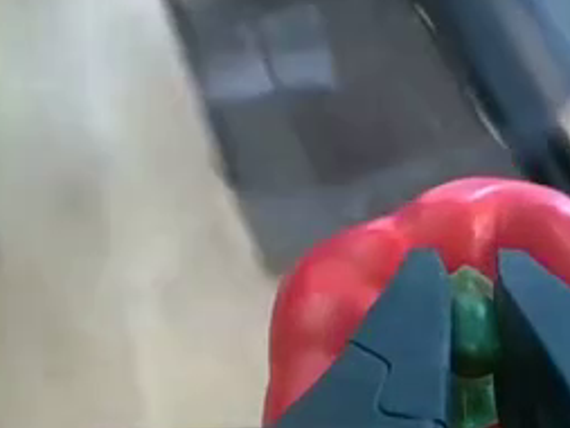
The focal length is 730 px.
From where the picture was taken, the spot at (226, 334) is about 0.305m away.
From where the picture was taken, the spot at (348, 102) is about 0.356m away.
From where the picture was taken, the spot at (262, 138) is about 0.348m away.
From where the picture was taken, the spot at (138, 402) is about 0.295m away.
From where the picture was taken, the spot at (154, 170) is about 0.345m away.
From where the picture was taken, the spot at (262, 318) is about 0.307m away.
